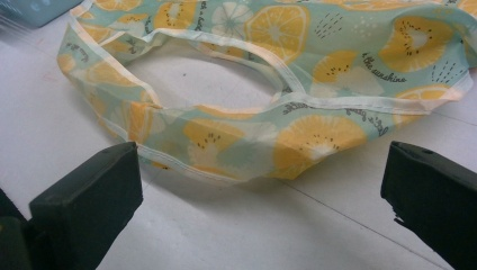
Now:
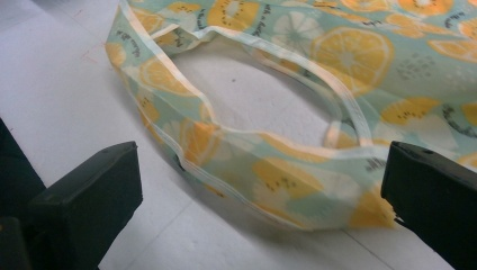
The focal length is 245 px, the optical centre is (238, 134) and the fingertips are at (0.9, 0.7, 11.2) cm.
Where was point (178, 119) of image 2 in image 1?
[118, 104]
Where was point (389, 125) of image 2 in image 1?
[322, 84]
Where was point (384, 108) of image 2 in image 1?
[313, 69]
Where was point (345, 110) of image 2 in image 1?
[283, 80]
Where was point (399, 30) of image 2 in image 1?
[320, 2]
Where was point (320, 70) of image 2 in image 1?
[255, 47]
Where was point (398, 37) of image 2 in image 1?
[314, 4]
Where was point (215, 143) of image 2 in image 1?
[149, 117]
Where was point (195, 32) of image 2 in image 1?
[143, 36]
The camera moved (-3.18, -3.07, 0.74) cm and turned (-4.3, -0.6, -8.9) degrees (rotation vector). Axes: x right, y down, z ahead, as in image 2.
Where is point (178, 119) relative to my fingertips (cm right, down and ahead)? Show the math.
Same point in image 1: (118, 104)
Lens distortion: small
Corrected for the turn = (118, 104) rotated by (4.3, 0.6, 8.9) degrees = (127, 67)
Shift in y = 67 - 119 = -52 px
Pixels from centre = 67 - 134 = -67 px
Depth = (focal length · move down - pixels from centre · move ahead) / shift = (245 · (-3.07) - (-67) · 0.74) / (-52) = (-752.15 - (-49.58)) / (-52) = -702.57 / (-52) = 13.5 cm
Right of the camera = (x - centre x) · depth / focal length = (178 - 238) · 13.5 / 245 = -3.3 cm
Down from the camera = (y - centre y) · depth / focal length = (119 - 134) · 13.5 / 245 = -0.8 cm
From the fingertips = (right, down, depth) - fingertips = (-3.3, -0.8, 13.5) - (0.9, 0.7, 11.2) = (-4.2, -1.5, 2.3) cm
Is that point where the fingertips would close? no
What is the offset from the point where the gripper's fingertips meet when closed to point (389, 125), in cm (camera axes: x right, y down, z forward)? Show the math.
Same point in image 1: (322, 84)
Lens distortion: small
Corrected for the turn = (322, 84) rotated by (4.3, 0.6, 8.9) degrees = (335, 79)
Shift in x = 335 - 389 = -54 px
Pixels from centre = 335 - 238 = 97 px
Depth = (focal length · move right - pixels from centre · move ahead) / shift = (245 · (-3.18) - 97 · 0.74) / (-54) = (-779.1 - 71.78) / (-54) = -850.88 / (-54) = 15.8 cm
Right of the camera ≈ 9.9 cm
Down from the camera ≈ -0.6 cm
From the fingertips = (right, down, depth) - fingertips = (9.9, -0.6, 15.8) - (0.9, 0.7, 11.2) = (9.0, -1.3, 4.6) cm
Is that point where the fingertips would close? no
